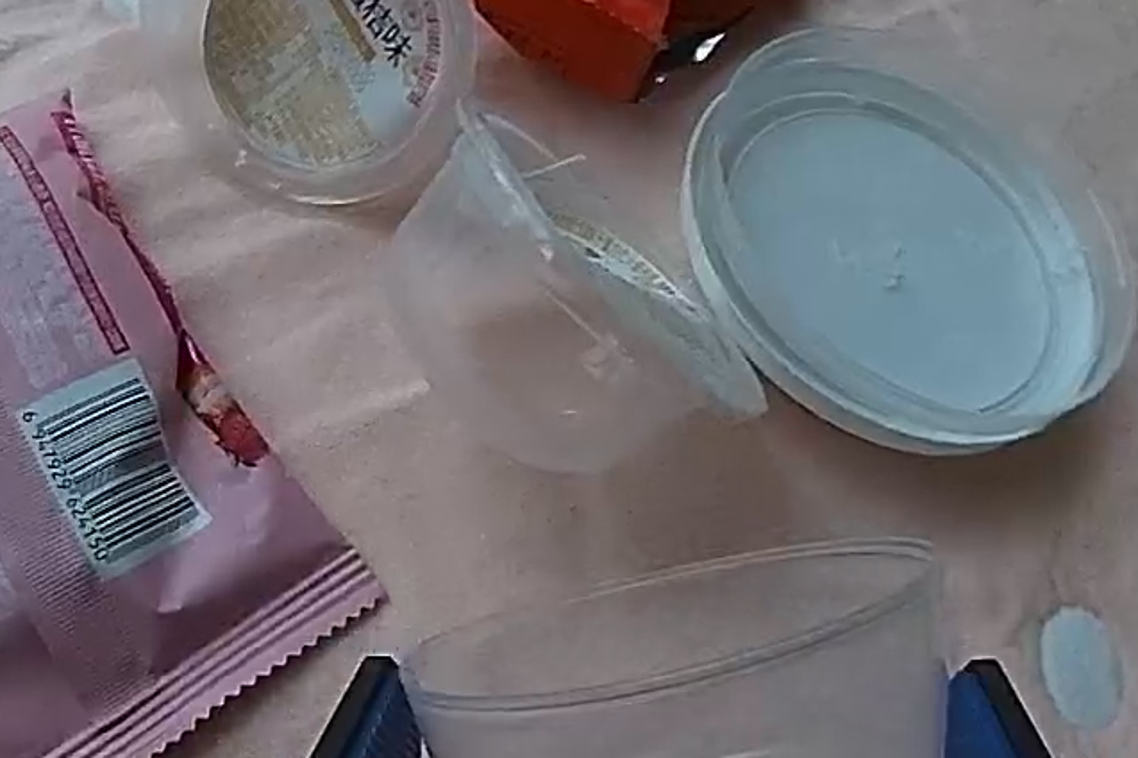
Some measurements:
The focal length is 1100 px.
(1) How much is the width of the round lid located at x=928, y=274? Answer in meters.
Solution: 0.097
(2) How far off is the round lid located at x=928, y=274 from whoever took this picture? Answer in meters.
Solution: 0.222
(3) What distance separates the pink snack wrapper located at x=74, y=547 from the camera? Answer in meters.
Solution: 0.147
